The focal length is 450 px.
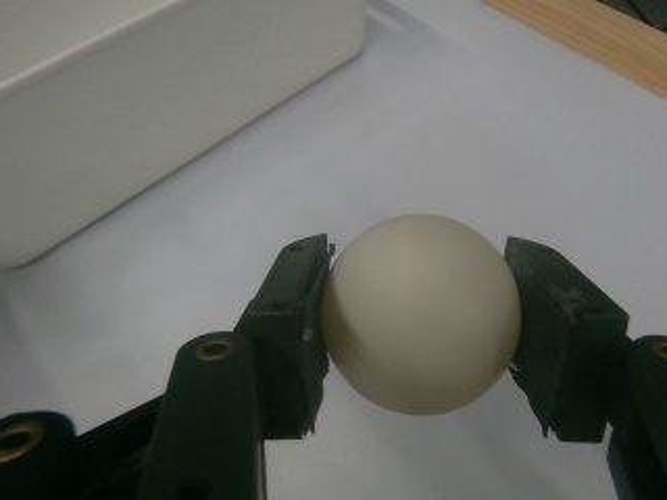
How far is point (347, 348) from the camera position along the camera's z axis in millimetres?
86

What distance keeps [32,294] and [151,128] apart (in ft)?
0.347

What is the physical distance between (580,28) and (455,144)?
186mm

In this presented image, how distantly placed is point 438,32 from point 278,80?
0.439 ft

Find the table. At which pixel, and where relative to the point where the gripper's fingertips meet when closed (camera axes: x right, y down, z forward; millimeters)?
(574,178), offset (121, -48, 140)

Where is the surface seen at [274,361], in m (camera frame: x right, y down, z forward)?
(-0.010, 0.018, 0.075)

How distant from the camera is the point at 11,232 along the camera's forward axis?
229mm

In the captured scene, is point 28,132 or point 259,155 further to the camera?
point 259,155

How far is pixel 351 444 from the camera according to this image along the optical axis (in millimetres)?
193

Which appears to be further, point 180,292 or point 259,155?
point 259,155

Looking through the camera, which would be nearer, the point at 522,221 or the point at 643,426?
the point at 643,426

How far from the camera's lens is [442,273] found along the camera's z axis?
8.0 cm

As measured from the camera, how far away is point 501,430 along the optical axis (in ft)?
0.621

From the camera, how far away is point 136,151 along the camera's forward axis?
0.245m

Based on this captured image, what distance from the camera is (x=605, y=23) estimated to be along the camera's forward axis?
34.8 cm

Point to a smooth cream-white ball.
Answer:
(422, 313)

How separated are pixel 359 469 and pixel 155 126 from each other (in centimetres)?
19.4

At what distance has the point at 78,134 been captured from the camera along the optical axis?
0.712 feet

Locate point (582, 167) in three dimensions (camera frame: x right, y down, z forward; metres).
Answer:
(0.146, -0.048, 0.254)
